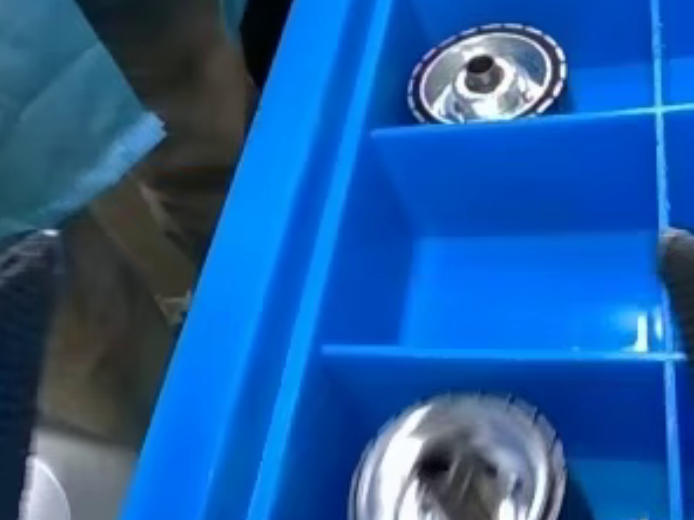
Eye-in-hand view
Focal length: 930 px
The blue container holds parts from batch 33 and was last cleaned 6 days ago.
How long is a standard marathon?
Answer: About 42.2 kilometres
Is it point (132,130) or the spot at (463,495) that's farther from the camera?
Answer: Point (132,130)
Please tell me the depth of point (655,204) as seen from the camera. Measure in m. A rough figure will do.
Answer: Around 0.19 meters
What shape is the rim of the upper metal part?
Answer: Round, like a ring
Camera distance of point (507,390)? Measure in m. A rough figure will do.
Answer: Around 0.16 meters
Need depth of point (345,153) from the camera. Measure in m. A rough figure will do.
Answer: Around 0.18 meters
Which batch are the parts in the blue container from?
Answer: The parts are from batch 33.
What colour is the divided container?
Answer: Blue
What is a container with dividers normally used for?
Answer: It is used to keep parts separated and organised during storage or transport.
